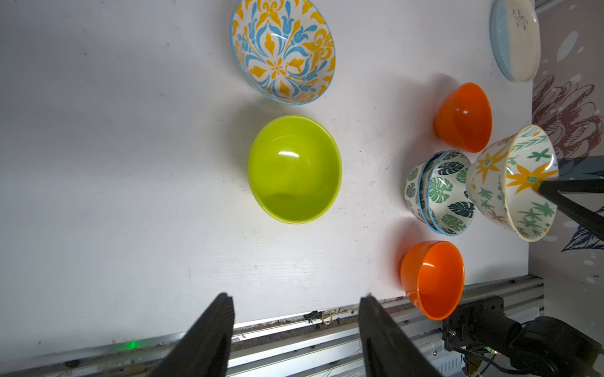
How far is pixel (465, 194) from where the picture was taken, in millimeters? 347
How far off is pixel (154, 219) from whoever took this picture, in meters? 0.227
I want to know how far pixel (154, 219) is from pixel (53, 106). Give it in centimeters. 13.1
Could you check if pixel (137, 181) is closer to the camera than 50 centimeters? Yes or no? Yes
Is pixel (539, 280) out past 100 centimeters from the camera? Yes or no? No
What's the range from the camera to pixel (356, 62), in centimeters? 33.3
